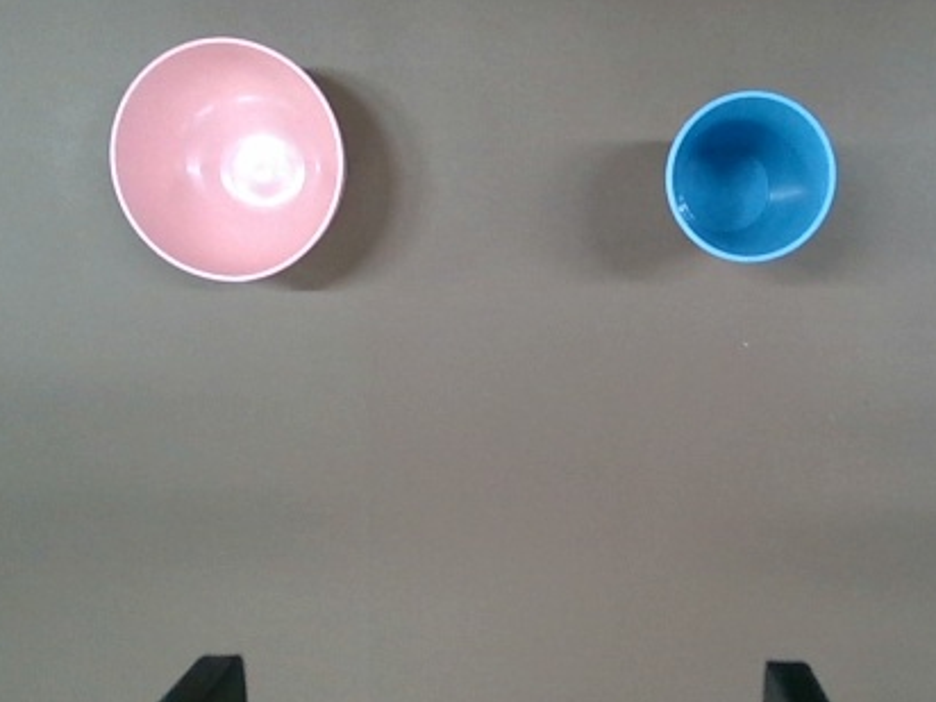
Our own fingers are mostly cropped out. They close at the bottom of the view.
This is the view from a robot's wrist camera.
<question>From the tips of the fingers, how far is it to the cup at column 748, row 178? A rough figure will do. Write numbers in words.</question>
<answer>forty-two centimetres</answer>
